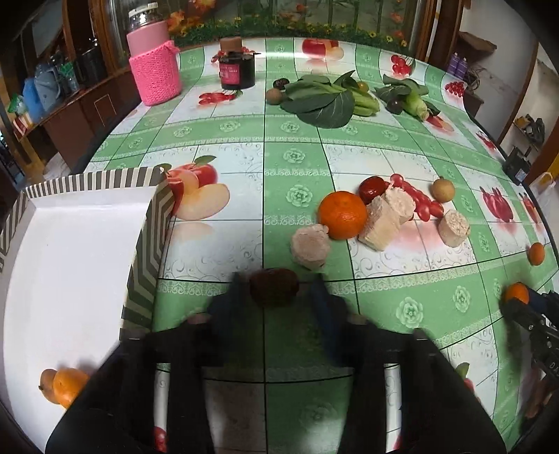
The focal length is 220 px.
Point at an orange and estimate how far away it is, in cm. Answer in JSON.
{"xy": [342, 212], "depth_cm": 13.0}
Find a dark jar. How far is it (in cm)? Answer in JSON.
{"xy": [236, 65], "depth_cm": 25.5}
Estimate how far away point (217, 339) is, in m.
0.072
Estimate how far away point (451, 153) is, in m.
0.226
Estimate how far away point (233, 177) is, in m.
0.178
